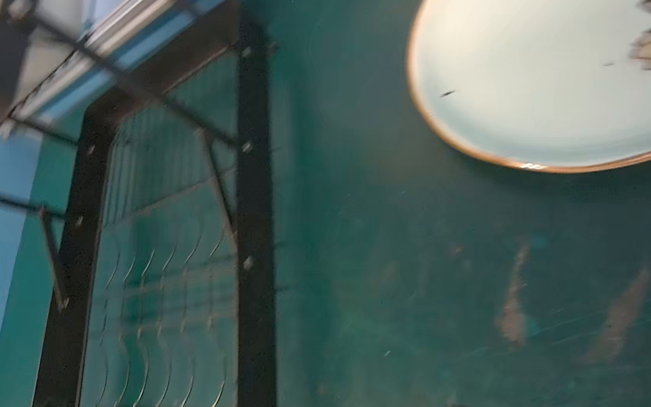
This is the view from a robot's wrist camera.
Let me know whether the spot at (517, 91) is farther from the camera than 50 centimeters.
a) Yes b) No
b
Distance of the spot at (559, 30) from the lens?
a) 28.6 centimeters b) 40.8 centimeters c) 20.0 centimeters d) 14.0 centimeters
a
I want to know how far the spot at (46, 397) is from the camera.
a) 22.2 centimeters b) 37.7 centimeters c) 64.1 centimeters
b
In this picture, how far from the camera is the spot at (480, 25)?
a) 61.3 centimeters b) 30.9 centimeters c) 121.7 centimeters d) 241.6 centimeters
b
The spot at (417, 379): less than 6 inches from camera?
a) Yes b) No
b
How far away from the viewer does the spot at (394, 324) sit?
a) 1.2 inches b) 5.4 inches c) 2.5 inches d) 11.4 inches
d
